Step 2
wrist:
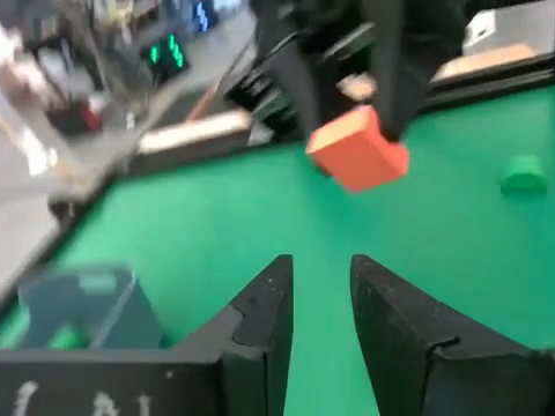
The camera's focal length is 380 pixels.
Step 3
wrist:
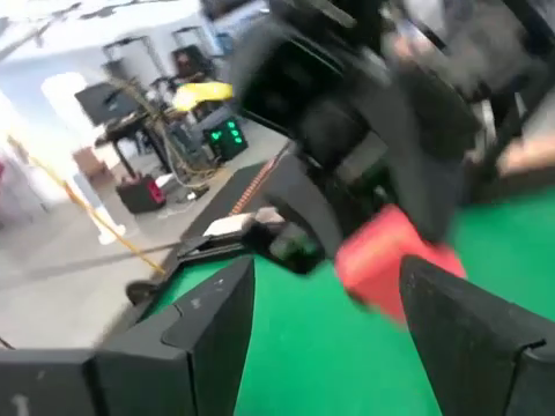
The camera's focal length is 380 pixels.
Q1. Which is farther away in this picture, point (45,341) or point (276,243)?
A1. Point (45,341) is the farther one.

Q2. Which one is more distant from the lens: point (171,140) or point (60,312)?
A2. My answer is point (171,140).

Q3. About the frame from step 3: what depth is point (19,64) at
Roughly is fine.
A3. It's 440 centimeters away.

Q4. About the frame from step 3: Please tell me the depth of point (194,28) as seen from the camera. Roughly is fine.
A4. Roughly 510 centimeters.

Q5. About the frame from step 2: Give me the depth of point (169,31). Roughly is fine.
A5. It's roughly 416 centimeters from the lens.

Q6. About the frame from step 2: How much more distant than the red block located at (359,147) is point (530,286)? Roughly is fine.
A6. 13 centimeters behind.

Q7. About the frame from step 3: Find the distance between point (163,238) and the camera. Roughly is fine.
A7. 351 centimeters, roughly.

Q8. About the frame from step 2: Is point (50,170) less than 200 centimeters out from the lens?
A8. nope

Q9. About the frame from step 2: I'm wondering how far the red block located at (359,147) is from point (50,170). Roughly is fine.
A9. Around 419 centimeters.

